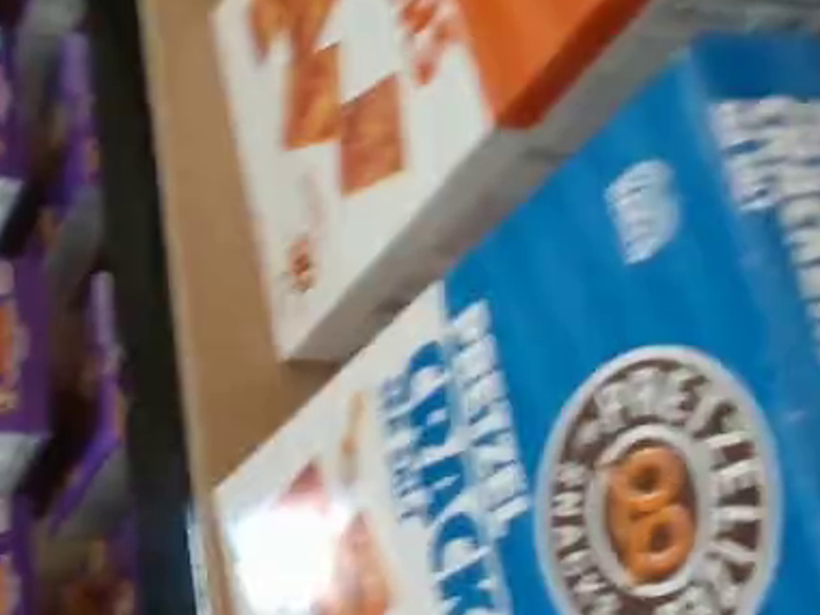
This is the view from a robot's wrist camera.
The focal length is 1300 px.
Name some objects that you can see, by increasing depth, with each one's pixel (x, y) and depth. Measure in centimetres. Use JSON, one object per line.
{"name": "purple snack box", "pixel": [93, 495], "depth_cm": 99.5}
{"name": "purple snack box", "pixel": [74, 206], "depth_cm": 102.5}

